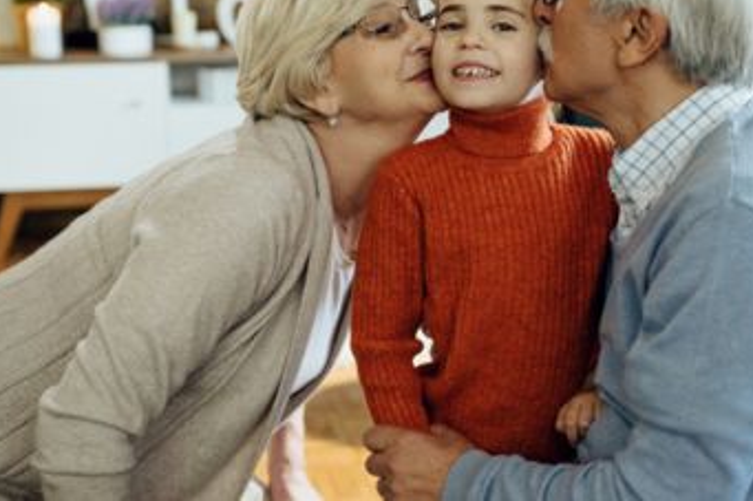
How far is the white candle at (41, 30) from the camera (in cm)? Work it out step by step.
Edges: (42, 1), (45, 60)
True size ≈ 17.5 cm
Size in pixels = sqrt((45 - 42)^2 + (60 - 1)^2) = 59 px
Focal length ≈ 1330 px
Depth = focal length * true size / size in pixels = 1330 * 17.5 / 59 = 394.5 cm
